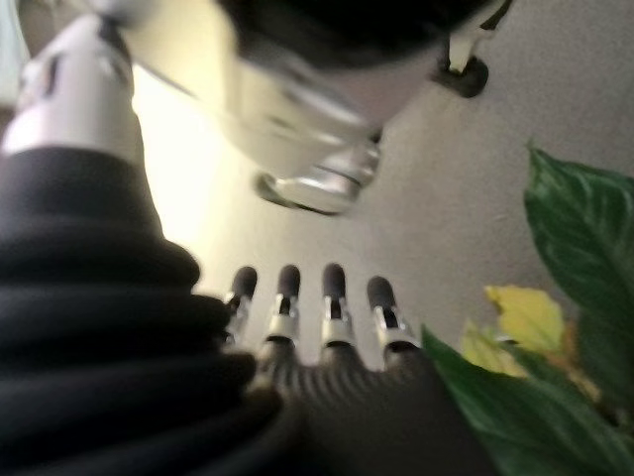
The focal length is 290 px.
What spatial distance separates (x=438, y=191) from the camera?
591 mm

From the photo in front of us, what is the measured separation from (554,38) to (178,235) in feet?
2.827

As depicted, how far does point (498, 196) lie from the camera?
0.573 m

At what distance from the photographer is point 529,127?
1.851ft

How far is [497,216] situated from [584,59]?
13.28 inches

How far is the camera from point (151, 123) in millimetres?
681

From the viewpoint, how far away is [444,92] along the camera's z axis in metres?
0.579

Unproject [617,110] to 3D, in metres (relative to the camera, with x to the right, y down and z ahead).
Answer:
(0.612, -0.241, 0.545)

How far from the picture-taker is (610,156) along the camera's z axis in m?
0.550

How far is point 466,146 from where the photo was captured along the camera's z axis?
578mm

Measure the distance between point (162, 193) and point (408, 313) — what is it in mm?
608

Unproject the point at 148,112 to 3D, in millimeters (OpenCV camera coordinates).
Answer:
(-335, -289, 681)

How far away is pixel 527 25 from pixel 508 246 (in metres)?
0.424

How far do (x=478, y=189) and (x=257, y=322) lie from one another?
1.759 feet

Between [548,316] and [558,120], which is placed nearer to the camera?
[548,316]

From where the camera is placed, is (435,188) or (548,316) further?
(435,188)

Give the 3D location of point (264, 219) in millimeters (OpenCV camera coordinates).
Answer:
(-64, -42, 653)

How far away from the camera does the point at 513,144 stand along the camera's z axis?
566 millimetres

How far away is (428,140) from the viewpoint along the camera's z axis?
588 millimetres

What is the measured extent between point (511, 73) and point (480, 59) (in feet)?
0.224
